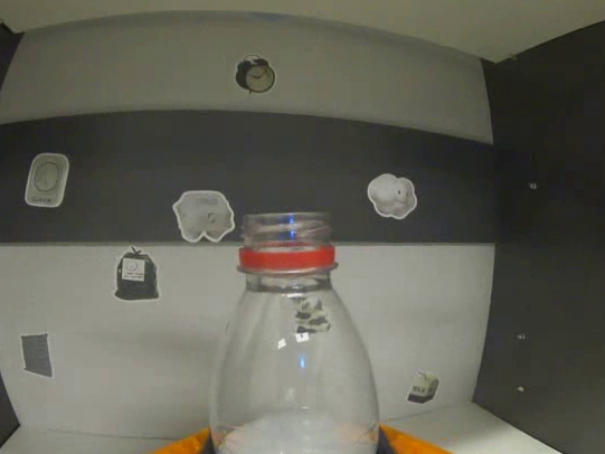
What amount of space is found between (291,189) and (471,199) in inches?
6.88

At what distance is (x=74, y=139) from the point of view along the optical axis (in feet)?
0.747

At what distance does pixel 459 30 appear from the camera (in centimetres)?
25.2

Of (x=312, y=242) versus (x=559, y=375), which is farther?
(x=559, y=375)

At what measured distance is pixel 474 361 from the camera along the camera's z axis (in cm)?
34.0

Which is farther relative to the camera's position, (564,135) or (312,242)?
(564,135)

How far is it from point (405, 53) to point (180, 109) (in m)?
0.206

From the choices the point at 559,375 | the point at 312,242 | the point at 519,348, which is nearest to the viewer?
the point at 312,242

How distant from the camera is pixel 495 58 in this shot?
288 mm

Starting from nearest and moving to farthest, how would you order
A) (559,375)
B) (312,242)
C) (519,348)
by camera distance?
1. (312,242)
2. (559,375)
3. (519,348)

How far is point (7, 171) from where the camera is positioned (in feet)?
0.700

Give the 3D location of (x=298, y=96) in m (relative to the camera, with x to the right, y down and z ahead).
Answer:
(-0.003, -0.118, 0.269)

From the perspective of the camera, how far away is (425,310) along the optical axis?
0.317 metres

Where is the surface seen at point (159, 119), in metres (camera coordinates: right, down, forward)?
(-0.106, -0.094, 0.243)

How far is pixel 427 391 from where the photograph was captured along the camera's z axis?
332 mm

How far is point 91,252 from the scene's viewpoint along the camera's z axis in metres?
0.239

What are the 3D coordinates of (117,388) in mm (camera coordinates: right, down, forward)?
(-162, 157, 253)

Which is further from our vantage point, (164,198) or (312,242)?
(164,198)

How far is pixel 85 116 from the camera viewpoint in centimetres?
22.8

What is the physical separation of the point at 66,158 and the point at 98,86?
0.069 meters

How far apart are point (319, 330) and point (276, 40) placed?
0.867ft

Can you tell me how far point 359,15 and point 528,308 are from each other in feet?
1.078

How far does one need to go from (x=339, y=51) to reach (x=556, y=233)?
0.253 metres
